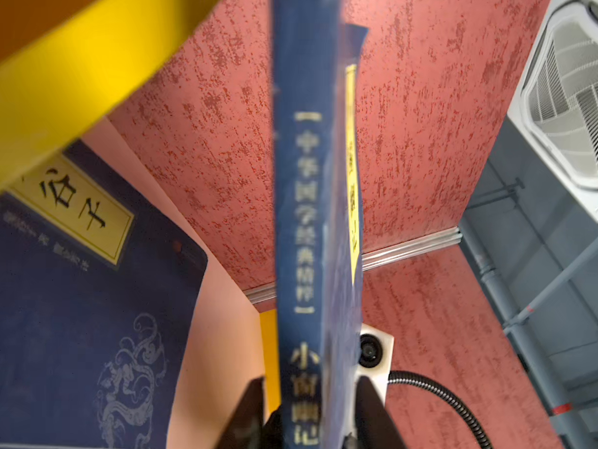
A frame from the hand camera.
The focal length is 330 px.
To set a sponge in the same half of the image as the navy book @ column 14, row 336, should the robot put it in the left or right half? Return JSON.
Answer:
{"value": "left"}
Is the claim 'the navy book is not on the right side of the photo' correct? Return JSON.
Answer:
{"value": "yes"}
